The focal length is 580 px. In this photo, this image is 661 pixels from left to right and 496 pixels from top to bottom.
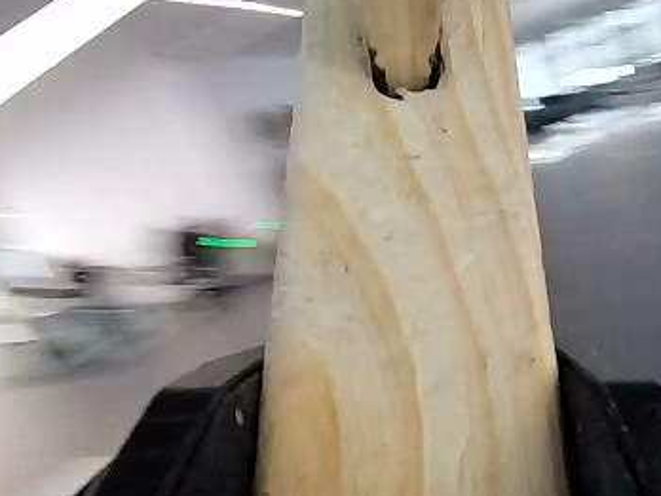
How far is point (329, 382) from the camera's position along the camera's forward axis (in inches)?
3.02

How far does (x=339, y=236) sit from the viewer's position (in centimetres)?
8.7

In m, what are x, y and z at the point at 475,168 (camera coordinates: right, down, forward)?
(0.023, -0.012, 0.091)

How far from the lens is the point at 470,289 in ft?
0.267

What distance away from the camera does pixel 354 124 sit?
0.095m

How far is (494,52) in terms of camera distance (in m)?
0.101

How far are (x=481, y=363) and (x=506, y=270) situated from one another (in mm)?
15

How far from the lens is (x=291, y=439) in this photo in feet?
0.243

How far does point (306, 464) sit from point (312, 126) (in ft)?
0.172

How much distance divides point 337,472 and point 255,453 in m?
0.012

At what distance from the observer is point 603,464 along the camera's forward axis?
61 mm

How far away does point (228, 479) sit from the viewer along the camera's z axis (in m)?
0.069

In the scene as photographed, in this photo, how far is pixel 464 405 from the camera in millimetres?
73

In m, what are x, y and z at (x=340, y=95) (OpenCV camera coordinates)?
(0.002, -0.024, 0.097)

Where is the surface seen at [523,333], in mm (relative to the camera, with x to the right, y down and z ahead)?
(27, 12, 78)

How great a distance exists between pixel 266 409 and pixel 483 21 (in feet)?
0.246

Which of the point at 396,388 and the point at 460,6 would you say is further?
the point at 460,6

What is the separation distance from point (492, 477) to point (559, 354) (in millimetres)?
22
